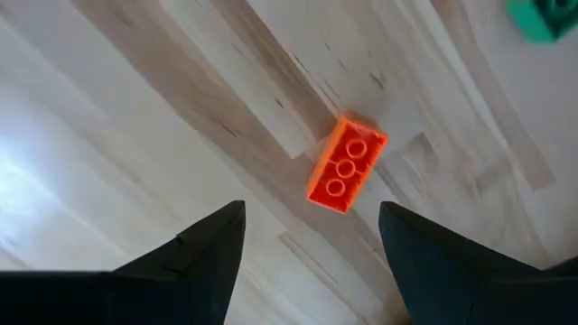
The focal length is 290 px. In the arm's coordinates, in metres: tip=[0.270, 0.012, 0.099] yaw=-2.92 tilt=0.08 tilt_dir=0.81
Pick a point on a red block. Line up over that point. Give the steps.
Red block: at (346, 164)
Going straight down, the gripper lands at: (315, 130)
Offset right in the image: about 0.022 m
Offset up in the image: about -0.019 m
Image right, in the arm's axes = (cos(yaw), sin(yaw)) = (cos(-2.92), sin(-2.92)) = (-0.976, -0.220)
Image up, in the arm's axes = (-sin(yaw), cos(yaw)) = (0.220, -0.976)
Move = offset right * image right + offset up * image up = 0.022 * (-0.976, -0.220) + (-0.019) * (0.220, -0.976) = (-0.026, 0.014) m
Goal = tip + move = (0.270, 0.012) + (-0.026, 0.014) = (0.244, 0.026) m
Length of the move = sqrt((-0.026)^2 + 0.014^2) = 0.030 m
Lined up to begin with (within 0.02 m)? 0.030 >= 0.02, so no
